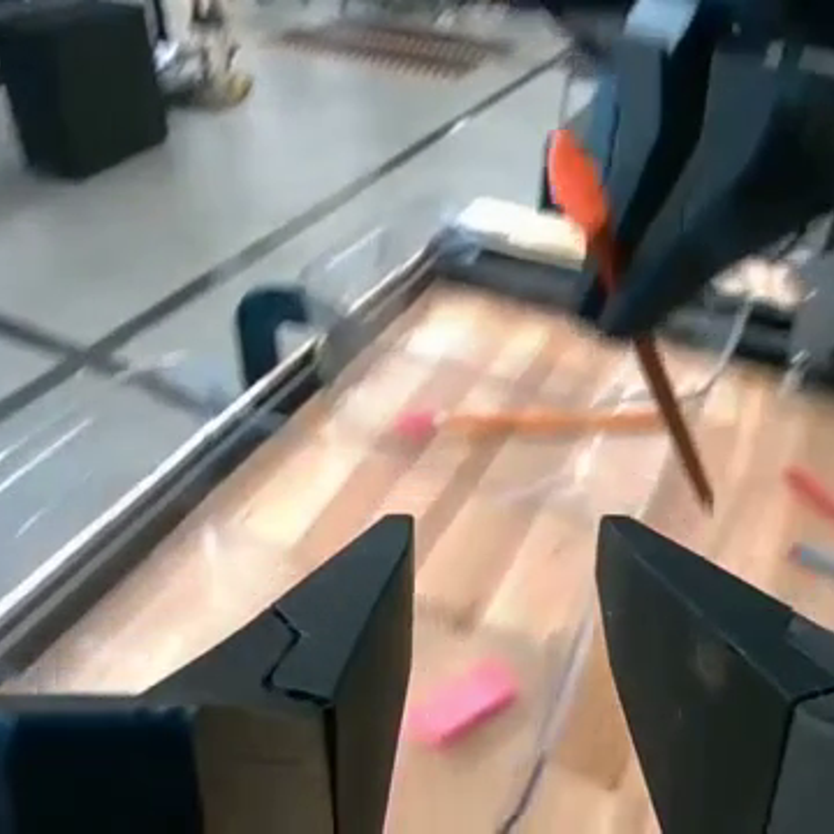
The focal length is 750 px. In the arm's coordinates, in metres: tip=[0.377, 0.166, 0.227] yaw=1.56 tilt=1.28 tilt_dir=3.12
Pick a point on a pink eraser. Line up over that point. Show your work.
Pink eraser: pixel (462, 698)
Going straight down, the gripper lands: below the image
Offset right in the image ≈ 0.000 m
Offset up in the image ≈ 0.126 m
Image right, in the arm's axes = (cos(yaw), sin(yaw)) = (cos(1.56), sin(1.56)) = (0.011, 1.000)
Image up, in the arm's axes = (-sin(yaw), cos(yaw)) = (-1.000, 0.011)
Move = offset right × image right + offset up × image up = 0.000 × (0.011, 1.000) + 0.126 × (-1.000, 0.011) = (-0.126, 0.001) m
Target = tip + move = (0.377, 0.166) + (-0.126, 0.001) = (0.251, 0.167) m
Distance to move = √((-0.126)² + 0.001²) = 0.126 m
Lined up before the move (within 0.02 m)? 0.126 ≥ 0.02, so no
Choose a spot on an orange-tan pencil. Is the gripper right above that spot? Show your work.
Orange-tan pencil: pixel (543, 422)
Going straight down, the gripper lands: below the image
Offset right in the image ≈ 0.056 m
Offset up in the image ≈ 0.331 m
Image right, in the arm's axes = (cos(yaw), sin(yaw)) = (cos(1.56), sin(1.56)) = (0.011, 1.000)
Image up, in the arm's axes = (-sin(yaw), cos(yaw)) = (-1.000, 0.011)
Move = offset right × image right + offset up × image up = 0.056 × (0.011, 1.000) + 0.331 × (-1.000, 0.011) = (-0.330, 0.060) m
Target = tip + move = (0.377, 0.166) + (-0.330, 0.060) = (0.047, 0.226) m
Distance to move = √((-0.330)² + 0.060²) = 0.335 m
Lined up (within 0.02 m)? 0.335 ≥ 0.02, so no
